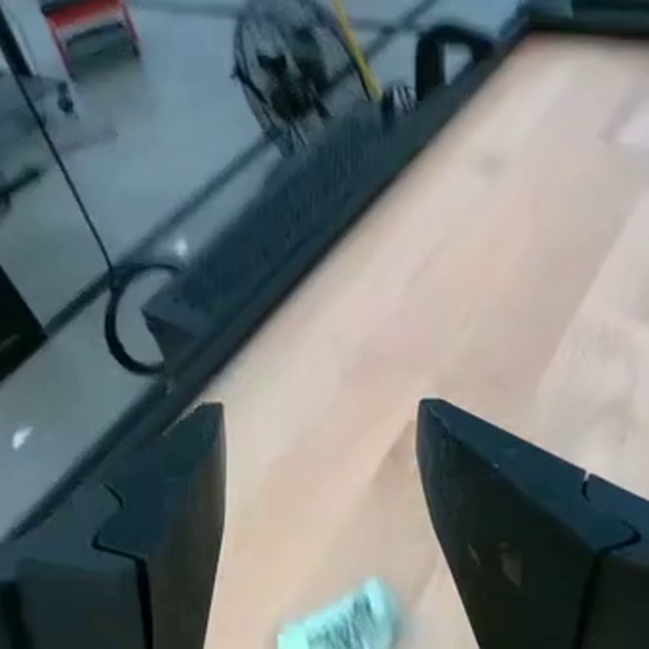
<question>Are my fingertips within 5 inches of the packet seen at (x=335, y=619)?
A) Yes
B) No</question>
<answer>B</answer>
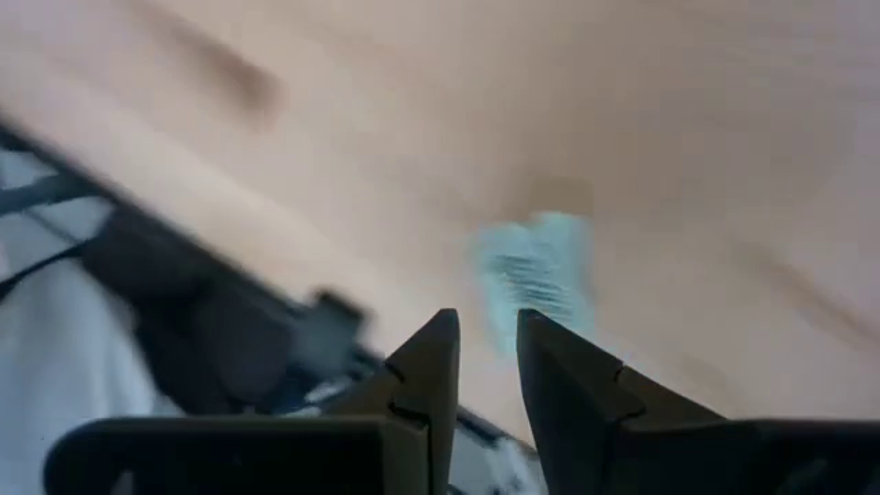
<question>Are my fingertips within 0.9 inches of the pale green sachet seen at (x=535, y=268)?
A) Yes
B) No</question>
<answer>B</answer>
